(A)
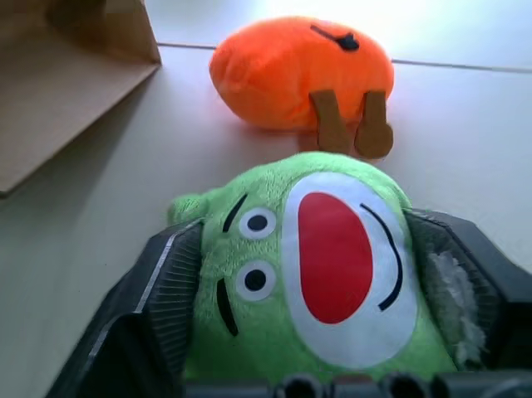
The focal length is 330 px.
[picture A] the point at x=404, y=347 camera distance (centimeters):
7
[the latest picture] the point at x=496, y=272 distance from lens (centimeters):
6
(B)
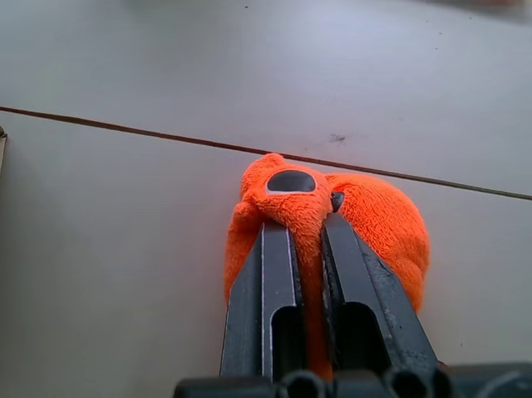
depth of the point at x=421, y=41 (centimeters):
20
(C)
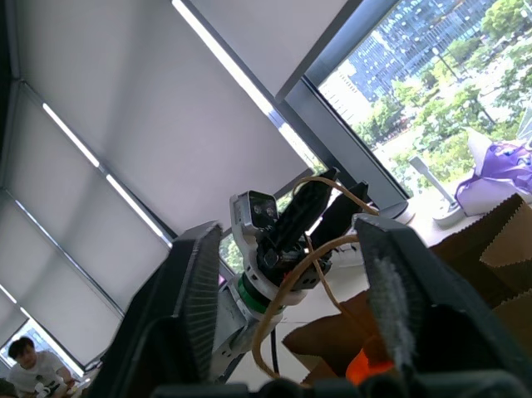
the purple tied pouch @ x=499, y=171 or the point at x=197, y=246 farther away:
purple tied pouch @ x=499, y=171
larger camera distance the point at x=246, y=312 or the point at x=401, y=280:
point at x=246, y=312
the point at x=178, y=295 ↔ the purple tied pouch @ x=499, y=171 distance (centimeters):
58
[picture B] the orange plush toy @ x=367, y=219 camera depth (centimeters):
10
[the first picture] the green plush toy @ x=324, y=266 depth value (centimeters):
8
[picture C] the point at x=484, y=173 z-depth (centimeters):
51
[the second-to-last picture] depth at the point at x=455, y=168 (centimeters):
15
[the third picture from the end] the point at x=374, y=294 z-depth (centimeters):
8
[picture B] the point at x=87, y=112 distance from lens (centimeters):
15
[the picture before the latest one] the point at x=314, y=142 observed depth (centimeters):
15
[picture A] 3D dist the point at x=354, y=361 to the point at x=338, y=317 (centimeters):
1
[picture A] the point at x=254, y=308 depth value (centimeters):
8
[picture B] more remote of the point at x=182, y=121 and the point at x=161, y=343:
point at x=182, y=121
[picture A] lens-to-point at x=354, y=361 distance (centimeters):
7
